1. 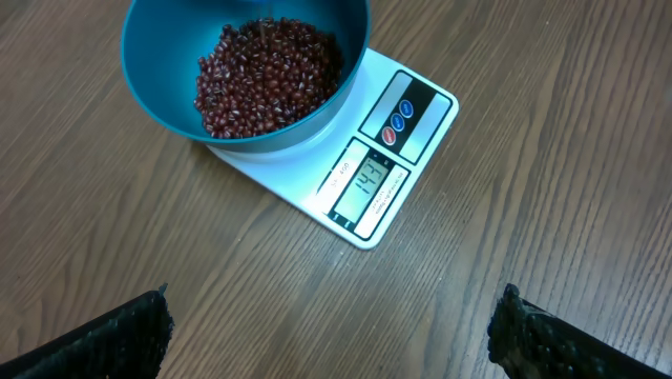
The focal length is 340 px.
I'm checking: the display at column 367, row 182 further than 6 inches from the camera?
yep
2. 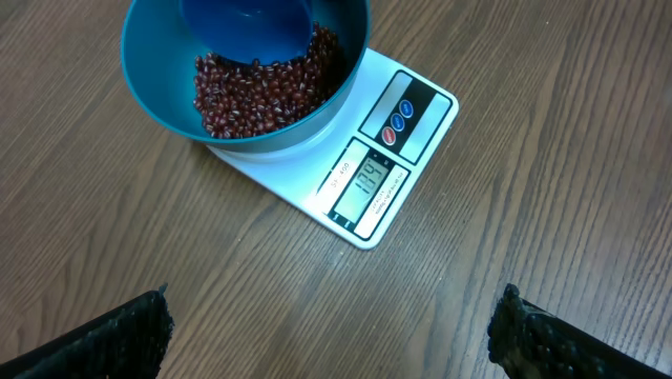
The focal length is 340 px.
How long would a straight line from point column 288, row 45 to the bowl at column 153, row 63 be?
3.9 inches
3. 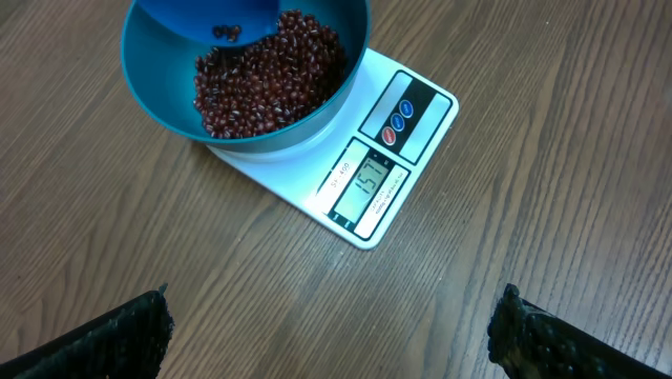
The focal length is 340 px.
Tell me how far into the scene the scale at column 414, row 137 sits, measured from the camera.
11.1 inches
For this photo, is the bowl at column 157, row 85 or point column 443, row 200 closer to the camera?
the bowl at column 157, row 85
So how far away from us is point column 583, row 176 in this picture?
10.9 inches
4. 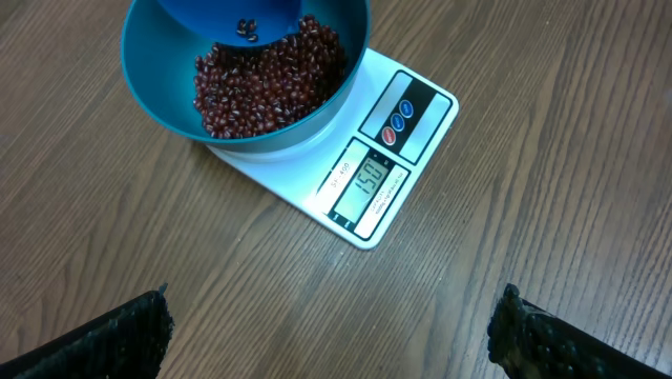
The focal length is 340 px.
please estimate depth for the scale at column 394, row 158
11.0 inches
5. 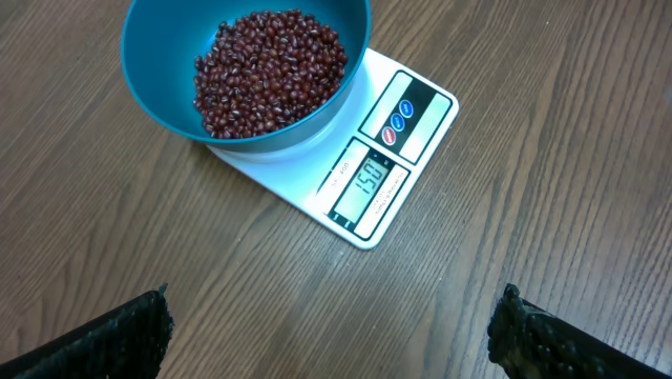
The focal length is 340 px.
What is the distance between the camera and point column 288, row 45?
10.7 inches
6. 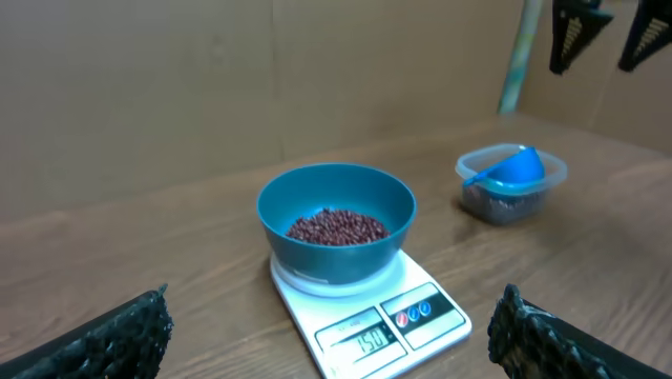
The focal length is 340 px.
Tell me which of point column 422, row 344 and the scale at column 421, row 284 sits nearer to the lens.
point column 422, row 344
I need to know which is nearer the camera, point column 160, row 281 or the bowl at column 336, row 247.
the bowl at column 336, row 247
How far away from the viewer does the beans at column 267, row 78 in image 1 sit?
10.1 inches
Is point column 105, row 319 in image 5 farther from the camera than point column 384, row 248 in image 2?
nope
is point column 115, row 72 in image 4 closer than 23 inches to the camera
yep
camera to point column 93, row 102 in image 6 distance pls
19.7 inches
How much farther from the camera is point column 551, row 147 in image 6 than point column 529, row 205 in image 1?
19.2 inches
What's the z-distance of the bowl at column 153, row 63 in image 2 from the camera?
9.7 inches
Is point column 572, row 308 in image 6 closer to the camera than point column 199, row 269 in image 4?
nope
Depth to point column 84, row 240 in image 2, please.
12.0 inches
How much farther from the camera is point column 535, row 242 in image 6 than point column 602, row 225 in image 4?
7.8 inches
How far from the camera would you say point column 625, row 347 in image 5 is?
9.5 inches
